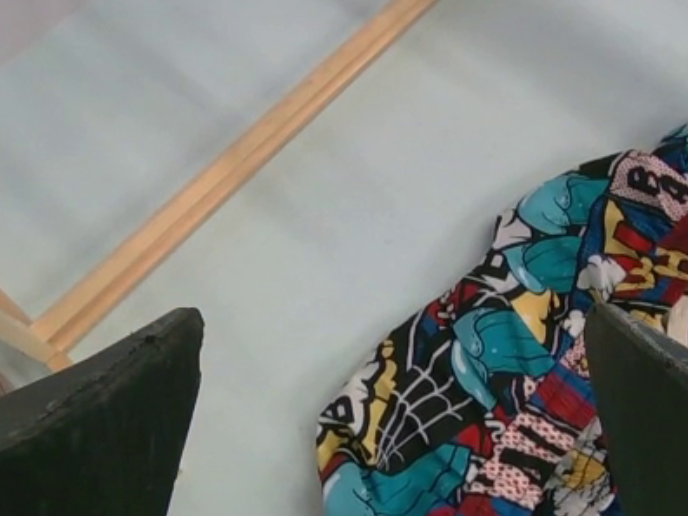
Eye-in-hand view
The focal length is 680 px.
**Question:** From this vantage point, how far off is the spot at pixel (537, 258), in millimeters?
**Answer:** About 485 millimeters from the camera.

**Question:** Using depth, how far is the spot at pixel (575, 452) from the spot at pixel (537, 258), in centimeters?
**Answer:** Straight line: 13.7 centimeters.

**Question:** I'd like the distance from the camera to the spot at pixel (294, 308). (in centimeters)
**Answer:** 52.4 centimeters, roughly.

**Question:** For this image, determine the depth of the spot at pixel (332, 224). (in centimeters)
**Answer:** I'd estimate 55.0 centimeters.

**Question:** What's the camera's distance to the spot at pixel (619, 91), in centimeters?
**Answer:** Roughly 57.5 centimeters.

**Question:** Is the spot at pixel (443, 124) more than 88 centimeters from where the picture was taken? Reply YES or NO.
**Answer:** NO

